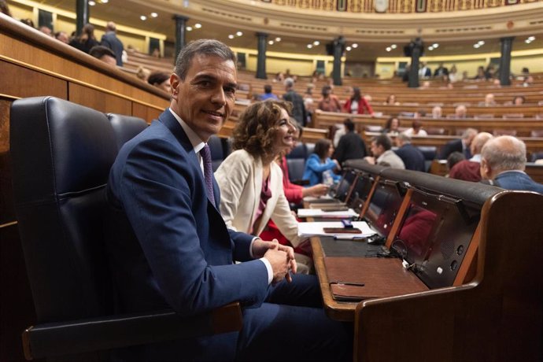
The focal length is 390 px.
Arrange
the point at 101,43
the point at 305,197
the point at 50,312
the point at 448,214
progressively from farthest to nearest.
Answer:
the point at 101,43 > the point at 305,197 > the point at 448,214 > the point at 50,312

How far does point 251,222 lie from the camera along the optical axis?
1.63 m

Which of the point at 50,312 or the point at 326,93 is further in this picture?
the point at 326,93

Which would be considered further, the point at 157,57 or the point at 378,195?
the point at 157,57

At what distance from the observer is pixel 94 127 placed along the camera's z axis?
0.88 meters

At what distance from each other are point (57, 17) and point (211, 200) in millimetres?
12473

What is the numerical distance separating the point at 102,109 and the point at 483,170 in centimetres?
188

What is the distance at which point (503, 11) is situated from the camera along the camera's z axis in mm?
11320

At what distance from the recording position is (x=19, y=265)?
3.44 feet

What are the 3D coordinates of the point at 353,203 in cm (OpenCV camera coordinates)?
(49, 13, 229)

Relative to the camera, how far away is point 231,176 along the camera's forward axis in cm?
156

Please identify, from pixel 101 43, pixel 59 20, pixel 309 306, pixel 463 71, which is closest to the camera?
pixel 309 306

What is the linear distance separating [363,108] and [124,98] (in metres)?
6.03

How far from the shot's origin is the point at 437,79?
14.2 m

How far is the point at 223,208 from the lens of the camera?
152 centimetres

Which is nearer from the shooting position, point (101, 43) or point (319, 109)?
point (101, 43)

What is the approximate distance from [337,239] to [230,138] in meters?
0.72

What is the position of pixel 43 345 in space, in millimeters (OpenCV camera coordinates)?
(-437, 315, 739)

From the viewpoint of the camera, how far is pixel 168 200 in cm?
75

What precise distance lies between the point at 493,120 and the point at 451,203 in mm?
6620

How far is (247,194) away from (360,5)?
1295 centimetres

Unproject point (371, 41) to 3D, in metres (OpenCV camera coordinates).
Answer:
(3.42, -4.77, 13.16)

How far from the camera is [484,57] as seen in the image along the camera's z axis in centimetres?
1573
